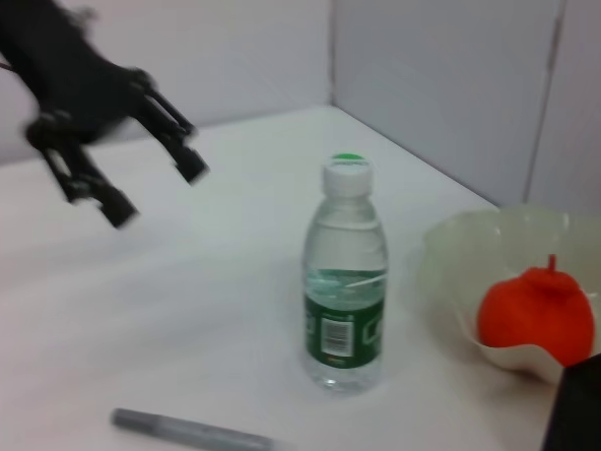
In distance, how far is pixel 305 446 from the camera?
0.418 meters

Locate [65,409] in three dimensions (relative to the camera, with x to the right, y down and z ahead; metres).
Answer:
(-0.168, 0.132, 0.449)

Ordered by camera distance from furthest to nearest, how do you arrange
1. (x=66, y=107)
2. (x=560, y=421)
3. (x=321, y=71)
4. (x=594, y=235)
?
1. (x=321, y=71)
2. (x=594, y=235)
3. (x=66, y=107)
4. (x=560, y=421)

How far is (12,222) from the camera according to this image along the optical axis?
668mm

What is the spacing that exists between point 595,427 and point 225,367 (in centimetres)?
26.9

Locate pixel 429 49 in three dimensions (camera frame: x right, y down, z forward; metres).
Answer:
(0.152, -0.207, 0.722)

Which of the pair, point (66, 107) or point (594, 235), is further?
point (594, 235)

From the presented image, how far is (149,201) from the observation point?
0.709 meters

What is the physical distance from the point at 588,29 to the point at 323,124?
0.430 m

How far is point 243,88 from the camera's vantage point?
897 millimetres

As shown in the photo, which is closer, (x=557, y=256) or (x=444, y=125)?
(x=557, y=256)

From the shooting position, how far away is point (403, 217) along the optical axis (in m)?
0.674

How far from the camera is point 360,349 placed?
432 millimetres

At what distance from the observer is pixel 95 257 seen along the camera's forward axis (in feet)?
2.012

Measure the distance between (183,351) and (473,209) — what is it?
0.365m

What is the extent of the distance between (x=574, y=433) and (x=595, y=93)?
0.328 metres

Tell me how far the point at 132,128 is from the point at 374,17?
360mm

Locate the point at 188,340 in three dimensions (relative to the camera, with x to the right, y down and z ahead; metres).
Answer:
(-0.092, 0.095, 0.509)

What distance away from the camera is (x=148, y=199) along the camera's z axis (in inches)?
28.02

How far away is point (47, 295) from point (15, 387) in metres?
0.112

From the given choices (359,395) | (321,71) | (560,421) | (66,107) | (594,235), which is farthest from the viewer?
(321,71)

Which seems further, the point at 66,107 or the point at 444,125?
the point at 444,125

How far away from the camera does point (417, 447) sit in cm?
41.6
